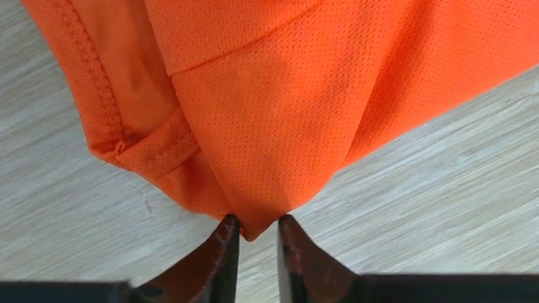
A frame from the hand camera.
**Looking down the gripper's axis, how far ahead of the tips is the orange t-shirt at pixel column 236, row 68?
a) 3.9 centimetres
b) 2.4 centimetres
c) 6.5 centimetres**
b

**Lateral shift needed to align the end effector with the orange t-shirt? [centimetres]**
Left 0.7 centimetres.

